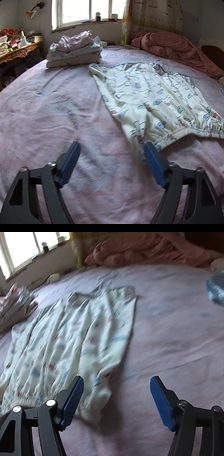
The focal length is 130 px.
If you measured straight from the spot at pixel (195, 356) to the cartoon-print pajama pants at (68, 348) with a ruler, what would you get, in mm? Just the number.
231
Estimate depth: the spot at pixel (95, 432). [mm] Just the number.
122
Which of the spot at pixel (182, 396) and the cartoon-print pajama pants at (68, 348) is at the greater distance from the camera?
cartoon-print pajama pants at (68, 348)
